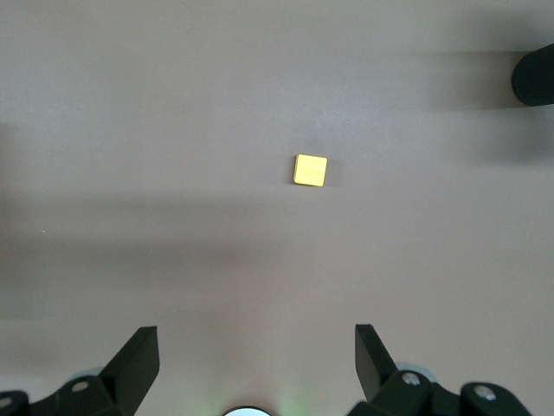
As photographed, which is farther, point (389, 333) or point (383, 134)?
point (389, 333)

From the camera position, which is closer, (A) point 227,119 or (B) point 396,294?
(A) point 227,119

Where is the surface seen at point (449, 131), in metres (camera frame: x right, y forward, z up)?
(0.315, 0.614, 0.144)

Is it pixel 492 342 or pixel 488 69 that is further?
pixel 492 342

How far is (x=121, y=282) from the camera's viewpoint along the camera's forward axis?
0.665 meters

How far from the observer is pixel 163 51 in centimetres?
59.0

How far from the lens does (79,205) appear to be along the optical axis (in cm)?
63.8

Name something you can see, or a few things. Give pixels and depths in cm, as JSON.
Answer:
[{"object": "block", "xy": [311, 170], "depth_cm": 58.3}]

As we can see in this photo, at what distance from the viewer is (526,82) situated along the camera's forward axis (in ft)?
1.884

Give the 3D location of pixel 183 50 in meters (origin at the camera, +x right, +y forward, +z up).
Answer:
(-0.169, 0.590, 0.281)

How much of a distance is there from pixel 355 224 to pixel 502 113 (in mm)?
336

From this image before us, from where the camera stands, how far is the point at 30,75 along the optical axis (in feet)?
1.956

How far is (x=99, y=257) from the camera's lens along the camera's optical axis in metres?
0.656

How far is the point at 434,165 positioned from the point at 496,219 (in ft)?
0.543

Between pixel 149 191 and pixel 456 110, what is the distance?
0.590 m

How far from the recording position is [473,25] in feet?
1.913

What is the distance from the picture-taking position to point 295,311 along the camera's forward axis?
2.216 ft

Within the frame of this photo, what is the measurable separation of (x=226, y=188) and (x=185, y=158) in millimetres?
94
